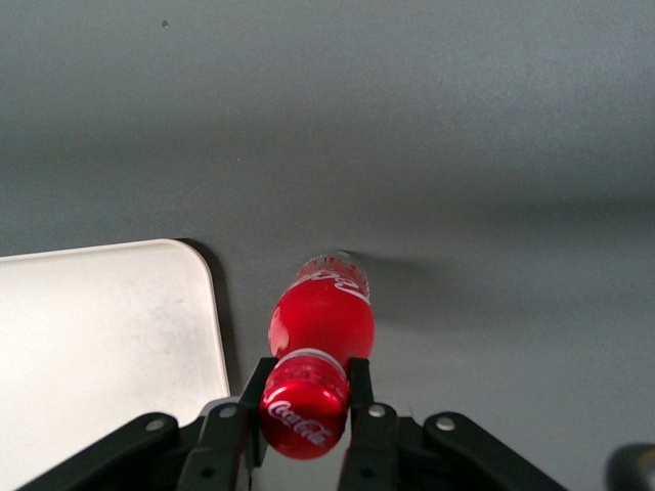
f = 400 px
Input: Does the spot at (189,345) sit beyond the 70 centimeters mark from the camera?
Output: nope
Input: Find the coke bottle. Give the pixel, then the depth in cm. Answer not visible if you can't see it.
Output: (320,324), 15.6 centimeters
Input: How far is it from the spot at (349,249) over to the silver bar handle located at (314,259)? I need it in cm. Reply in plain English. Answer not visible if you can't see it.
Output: not visible
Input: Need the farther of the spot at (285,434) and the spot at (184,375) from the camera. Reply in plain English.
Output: The more distant is the spot at (184,375).
